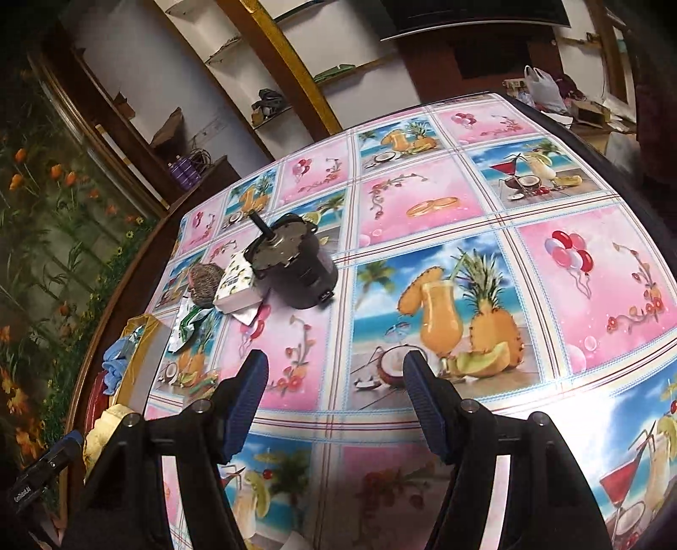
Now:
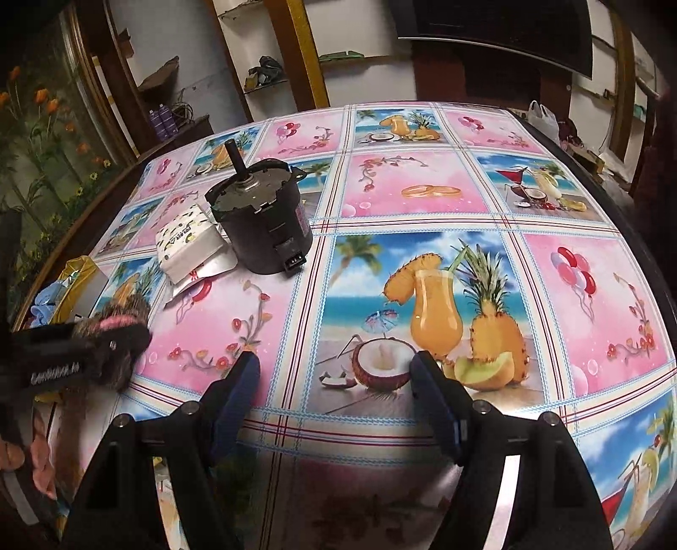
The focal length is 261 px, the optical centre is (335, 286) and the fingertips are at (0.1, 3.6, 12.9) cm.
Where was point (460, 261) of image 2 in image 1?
[459, 269]
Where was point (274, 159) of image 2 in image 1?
[292, 213]
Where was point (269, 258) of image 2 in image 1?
[305, 296]
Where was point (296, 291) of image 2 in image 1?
[330, 319]
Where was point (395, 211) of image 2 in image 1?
[403, 233]
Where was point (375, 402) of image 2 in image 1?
[396, 396]
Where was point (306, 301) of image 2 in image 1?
[339, 325]
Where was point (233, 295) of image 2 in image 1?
[283, 329]
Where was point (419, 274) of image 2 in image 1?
[425, 287]
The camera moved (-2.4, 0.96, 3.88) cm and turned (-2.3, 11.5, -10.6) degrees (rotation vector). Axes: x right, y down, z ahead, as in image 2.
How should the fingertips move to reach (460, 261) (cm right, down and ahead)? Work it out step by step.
Same point in image 1: (459, 269)
Lens distortion: small
Without the rotation = (459, 269) rotated by (2.3, -11.5, 10.6) degrees = (402, 277)
Parallax in x = 402 - 460 = -58 px
Pixels from centre = 402 - 335 = 67 px
Depth = (focal length × move right - pixels from centre × move ahead) / parallax = (261 × (-2.4) - 67 × 3.88) / (-58) = (-626.4 - 259.96) / (-58) = -886.36 / (-58) = 15.3 cm
Right of the camera ≈ 8.0 cm
Down from the camera ≈ -1.6 cm
From the fingertips = (right, down, depth) - fingertips = (8.0, -1.6, 15.3) - (0.1, 3.6, 12.9) = (7.9, -5.2, 2.4) cm
Between the fingers? no
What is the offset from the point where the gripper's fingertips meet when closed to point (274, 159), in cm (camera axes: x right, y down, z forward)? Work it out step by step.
Same point in image 1: (292, 213)
Lens distortion: too large to triangulate
Depth by eye ≈ 17.1 cm
Right of the camera ≈ -4.5 cm
Down from the camera ≈ -9.3 cm
From the fingertips = (right, down, depth) - fingertips = (-4.5, -9.3, 17.1) - (0.1, 3.6, 12.9) = (-4.6, -12.9, 4.2) cm
Between the fingers? no
